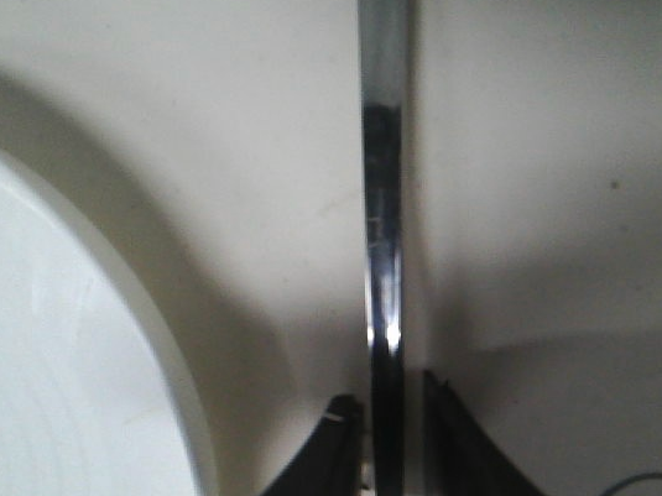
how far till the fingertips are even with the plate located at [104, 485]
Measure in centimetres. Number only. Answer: 1.8
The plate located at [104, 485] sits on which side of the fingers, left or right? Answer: left
